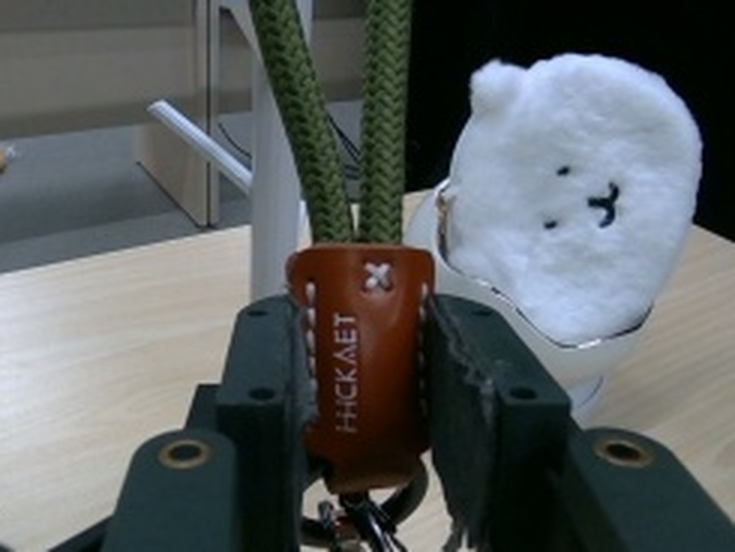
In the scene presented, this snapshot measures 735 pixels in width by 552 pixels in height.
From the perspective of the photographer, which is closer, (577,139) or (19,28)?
(577,139)

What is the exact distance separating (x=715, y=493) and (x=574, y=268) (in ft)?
0.450

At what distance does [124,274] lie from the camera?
444 mm

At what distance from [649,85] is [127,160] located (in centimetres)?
212.1

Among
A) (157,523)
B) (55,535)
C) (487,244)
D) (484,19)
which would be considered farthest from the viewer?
(484,19)

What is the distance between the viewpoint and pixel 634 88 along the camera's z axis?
0.334m

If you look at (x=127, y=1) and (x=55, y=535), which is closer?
(x=55, y=535)

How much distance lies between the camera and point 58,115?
1.459 metres

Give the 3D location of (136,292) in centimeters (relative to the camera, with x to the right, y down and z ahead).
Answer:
(-15.6, 1.1, 42.7)

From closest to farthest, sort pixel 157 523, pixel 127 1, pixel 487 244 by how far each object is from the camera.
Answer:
pixel 157 523 < pixel 487 244 < pixel 127 1

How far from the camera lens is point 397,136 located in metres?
0.111

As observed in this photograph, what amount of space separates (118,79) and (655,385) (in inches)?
56.18

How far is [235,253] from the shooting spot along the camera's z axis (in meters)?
0.488

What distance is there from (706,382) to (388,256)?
1.283ft

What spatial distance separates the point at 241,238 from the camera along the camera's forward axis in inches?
20.08

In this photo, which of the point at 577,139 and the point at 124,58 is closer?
the point at 577,139

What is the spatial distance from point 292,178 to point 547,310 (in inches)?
5.89

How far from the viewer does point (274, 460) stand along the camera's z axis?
0.075 metres

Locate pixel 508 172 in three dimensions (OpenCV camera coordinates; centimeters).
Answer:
(6.7, -4.9, 32.1)

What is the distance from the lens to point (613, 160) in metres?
0.337

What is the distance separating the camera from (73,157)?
2179mm

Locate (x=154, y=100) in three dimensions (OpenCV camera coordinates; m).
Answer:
(-0.525, -0.431, 1.578)

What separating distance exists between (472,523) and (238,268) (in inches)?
15.91
